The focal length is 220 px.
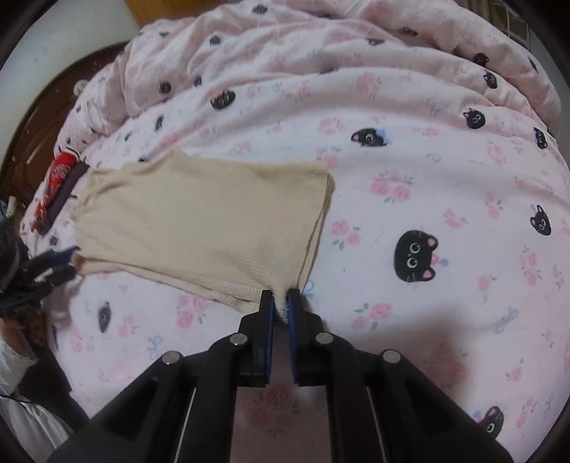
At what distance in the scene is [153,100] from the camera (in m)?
0.341

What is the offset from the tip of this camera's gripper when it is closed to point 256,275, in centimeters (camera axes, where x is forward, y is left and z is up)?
(0.3, 1.5, 1.5)

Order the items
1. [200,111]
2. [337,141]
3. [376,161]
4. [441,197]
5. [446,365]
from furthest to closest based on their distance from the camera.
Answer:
[200,111]
[337,141]
[376,161]
[441,197]
[446,365]

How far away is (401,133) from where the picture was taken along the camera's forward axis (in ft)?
0.510

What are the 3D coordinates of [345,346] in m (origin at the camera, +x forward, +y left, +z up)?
(0.073, -0.024, -0.039)

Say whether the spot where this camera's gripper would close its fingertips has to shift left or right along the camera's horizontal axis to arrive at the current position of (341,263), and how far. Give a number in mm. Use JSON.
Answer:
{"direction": "right", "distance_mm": 34}

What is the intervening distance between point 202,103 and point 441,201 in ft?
0.967

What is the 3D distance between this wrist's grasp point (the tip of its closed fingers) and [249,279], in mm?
24

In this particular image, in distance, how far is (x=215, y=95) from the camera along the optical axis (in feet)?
0.781

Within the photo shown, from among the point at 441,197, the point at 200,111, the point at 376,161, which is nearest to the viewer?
the point at 441,197

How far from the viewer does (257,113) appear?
0.670 ft

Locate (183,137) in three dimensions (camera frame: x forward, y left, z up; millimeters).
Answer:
(237, 122, 130)

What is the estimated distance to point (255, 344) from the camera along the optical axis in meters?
0.078

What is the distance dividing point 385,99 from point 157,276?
262mm

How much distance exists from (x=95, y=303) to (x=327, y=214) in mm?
237

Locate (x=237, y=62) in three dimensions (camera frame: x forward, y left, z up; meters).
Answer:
(0.244, 0.064, 0.264)

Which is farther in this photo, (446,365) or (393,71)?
(393,71)

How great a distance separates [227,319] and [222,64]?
354mm

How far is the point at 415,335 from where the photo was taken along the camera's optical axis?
89 millimetres

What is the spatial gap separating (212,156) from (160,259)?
118mm

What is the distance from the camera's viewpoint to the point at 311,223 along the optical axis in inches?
5.50

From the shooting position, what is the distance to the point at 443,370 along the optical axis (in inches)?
3.00

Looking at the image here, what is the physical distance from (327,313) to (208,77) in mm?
388

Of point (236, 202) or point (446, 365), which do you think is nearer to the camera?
point (446, 365)

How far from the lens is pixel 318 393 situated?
0.300ft

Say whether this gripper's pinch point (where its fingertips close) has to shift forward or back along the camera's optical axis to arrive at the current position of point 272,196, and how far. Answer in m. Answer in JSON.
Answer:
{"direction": "forward", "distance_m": 0.029}
